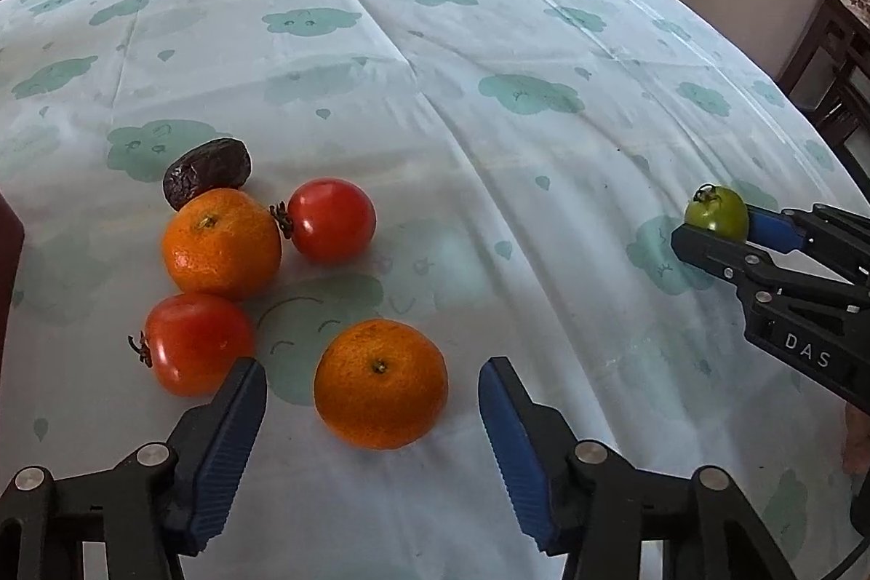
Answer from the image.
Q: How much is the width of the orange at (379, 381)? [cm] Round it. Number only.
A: 4
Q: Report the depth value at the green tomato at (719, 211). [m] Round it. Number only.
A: 0.16
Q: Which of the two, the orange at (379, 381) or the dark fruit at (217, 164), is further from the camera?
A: dark fruit
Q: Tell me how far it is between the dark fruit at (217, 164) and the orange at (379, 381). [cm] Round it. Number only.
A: 10
